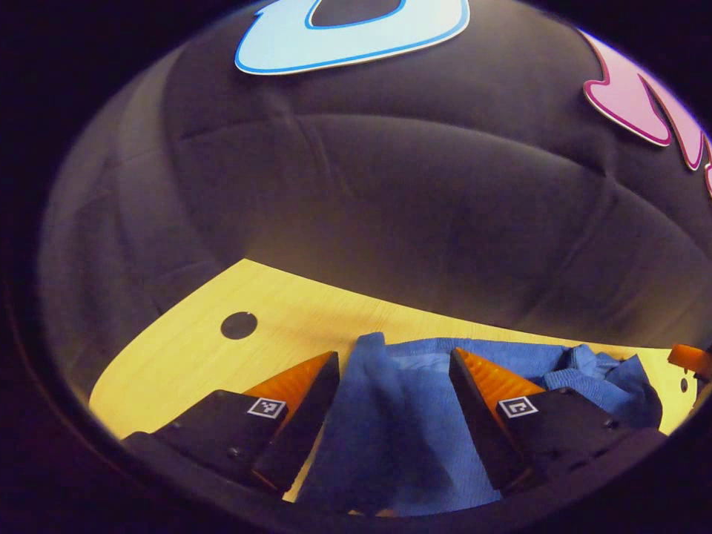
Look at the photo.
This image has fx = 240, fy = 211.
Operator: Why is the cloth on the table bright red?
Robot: It isn't red; it's blue.
Operator: distance from the point at column 354, row 323 to the point at column 443, row 175? (Unit: cm) Roughly is fine.
Robot: ~21 cm
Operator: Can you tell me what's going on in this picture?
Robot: A two-fingered gripper with orange inner parts is held over a blue piece of fabric on a pale wooden table, with a dark backdrop behind it.
Operator: closer to camera: the point at column 440, row 370 or the blue garment seen at column 393, row 430?
Robot: the blue garment seen at column 393, row 430
Operator: what depth is the tabletop seen at column 201, row 356 at
(Unit: cm) Roughly is fine.
Robot: ~23 cm
Operator: Measure how far the blue garment seen at column 393, row 430 and the tabletop seen at column 201, row 356 are from each other. (Unit: cm) Roughly is fine.
Robot: ~24 cm
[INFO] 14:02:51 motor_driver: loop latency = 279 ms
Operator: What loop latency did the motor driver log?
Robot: The motor driver logged a loop latency of 279 ms.
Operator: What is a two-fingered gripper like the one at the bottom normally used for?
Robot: Grasping and moving objects
